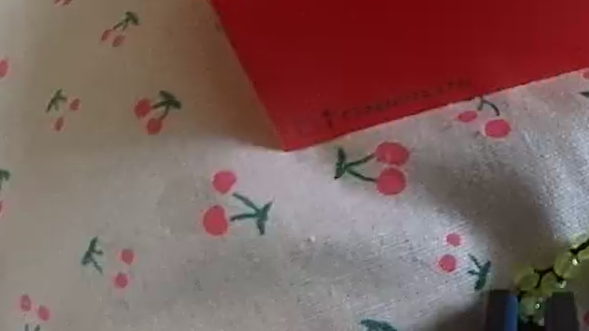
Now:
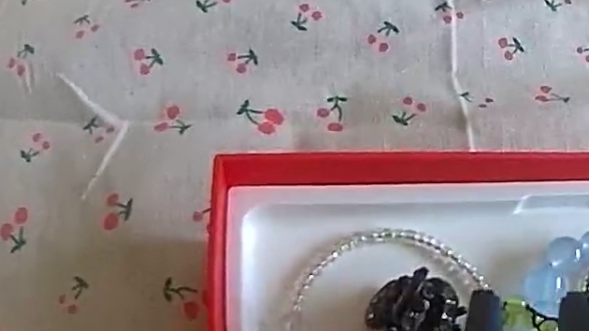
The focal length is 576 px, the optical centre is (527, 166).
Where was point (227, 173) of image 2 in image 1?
out of view
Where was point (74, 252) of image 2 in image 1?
out of view
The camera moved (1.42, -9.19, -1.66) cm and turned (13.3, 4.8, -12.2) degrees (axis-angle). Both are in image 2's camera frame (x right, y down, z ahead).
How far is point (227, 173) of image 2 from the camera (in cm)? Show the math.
Match in image 1: out of view, so can't triangulate
Depth by eye ≈ 13.9 cm
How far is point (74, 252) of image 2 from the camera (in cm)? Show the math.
Match in image 1: out of view, so can't triangulate
Depth by eye ≈ 14.6 cm
